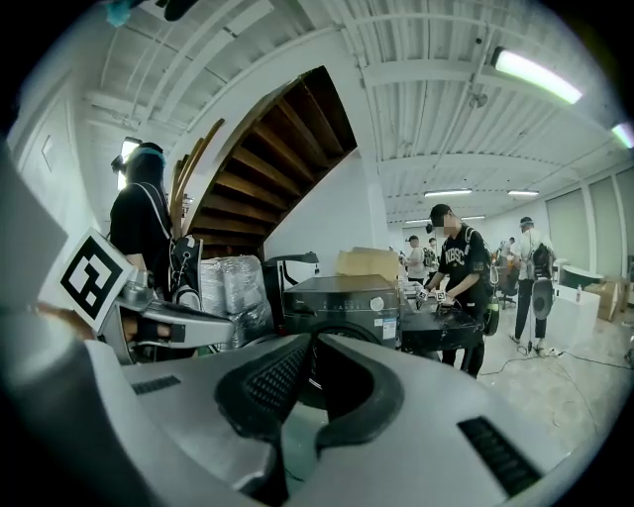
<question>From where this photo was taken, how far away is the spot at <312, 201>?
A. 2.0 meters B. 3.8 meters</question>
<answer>A</answer>
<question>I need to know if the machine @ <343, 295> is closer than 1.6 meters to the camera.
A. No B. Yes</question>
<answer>B</answer>
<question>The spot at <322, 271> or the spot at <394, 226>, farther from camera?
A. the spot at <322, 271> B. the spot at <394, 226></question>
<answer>B</answer>
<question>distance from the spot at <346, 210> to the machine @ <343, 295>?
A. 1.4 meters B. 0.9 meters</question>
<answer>A</answer>
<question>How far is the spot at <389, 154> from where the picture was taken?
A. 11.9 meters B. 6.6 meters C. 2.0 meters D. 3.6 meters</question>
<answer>C</answer>
